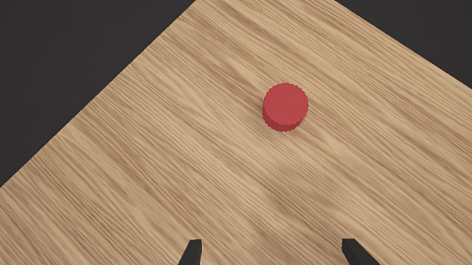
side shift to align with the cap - 39 millimeters to the right
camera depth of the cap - 309 millimeters
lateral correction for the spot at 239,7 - 12 millimeters to the left
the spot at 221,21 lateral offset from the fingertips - 36 millimeters to the left
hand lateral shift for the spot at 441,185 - 219 millimeters to the right
